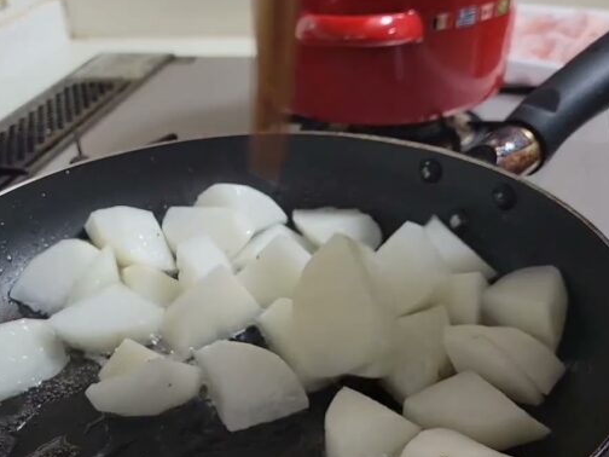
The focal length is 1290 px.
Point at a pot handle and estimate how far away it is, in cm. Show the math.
Position in the image: (360, 29)
Edge pixels: (296, 30), (423, 28)
Size in pixels = √((423 - 296)² + (30 - 28)²) = 127 px
Real size ≈ 9.0 cm
Depth = focal length · real size / size in pixels = 1290 · 9.0 / 127 = 91.4 cm
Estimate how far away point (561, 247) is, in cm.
82.6
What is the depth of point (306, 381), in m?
0.804
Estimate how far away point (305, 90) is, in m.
0.980
